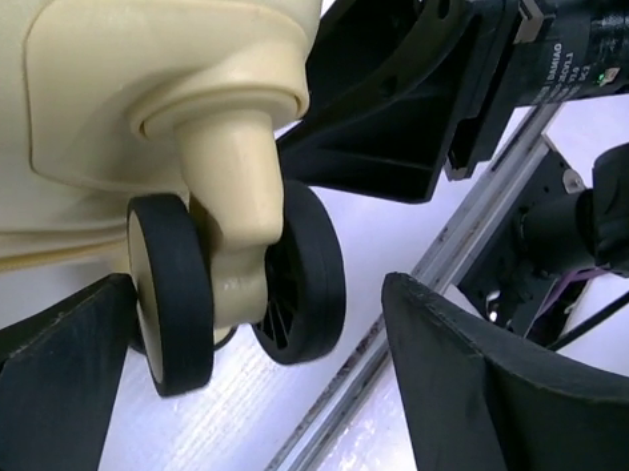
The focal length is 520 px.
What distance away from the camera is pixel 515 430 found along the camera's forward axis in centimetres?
7.1

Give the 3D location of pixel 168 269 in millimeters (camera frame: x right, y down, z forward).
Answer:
(-33, 8, 118)

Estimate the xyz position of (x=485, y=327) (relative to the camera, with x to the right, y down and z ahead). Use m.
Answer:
(0.033, 0.018, 0.102)

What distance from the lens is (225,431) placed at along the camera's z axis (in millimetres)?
306

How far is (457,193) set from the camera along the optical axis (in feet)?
1.463

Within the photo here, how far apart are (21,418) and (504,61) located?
17.0cm

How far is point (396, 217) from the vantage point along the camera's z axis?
40.7cm

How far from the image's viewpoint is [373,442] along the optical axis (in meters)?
0.354

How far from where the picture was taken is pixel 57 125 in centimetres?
11.1

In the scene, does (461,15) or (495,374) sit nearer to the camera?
(495,374)

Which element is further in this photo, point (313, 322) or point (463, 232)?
point (463, 232)

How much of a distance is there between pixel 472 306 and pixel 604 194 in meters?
0.124

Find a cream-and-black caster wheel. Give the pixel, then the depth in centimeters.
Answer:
(233, 285), 13.6 centimeters

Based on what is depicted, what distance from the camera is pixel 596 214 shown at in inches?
14.90

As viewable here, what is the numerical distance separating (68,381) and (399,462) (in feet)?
1.008

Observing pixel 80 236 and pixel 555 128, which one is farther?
pixel 555 128

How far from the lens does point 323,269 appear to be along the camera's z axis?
13.5 cm

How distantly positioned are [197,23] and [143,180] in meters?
0.060
